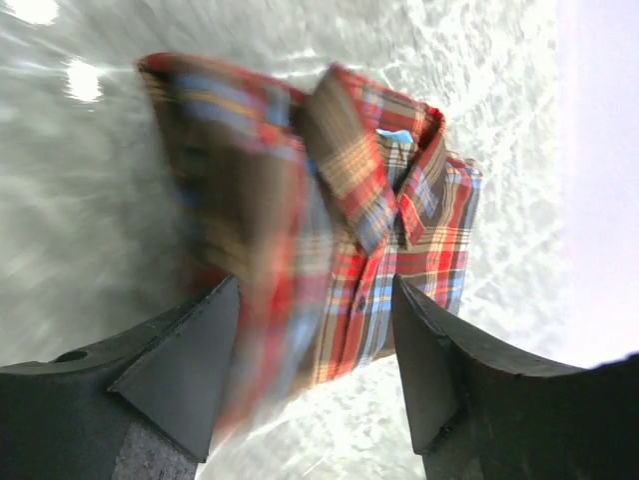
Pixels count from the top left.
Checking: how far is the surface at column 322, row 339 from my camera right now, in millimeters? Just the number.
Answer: 293
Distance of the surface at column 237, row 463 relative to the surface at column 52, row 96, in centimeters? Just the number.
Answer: 29.5
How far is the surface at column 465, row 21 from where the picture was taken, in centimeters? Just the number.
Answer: 39.4
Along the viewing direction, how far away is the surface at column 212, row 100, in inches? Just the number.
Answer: 7.6
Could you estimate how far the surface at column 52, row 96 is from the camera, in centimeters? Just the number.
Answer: 19.5
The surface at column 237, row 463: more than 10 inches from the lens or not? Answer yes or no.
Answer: yes
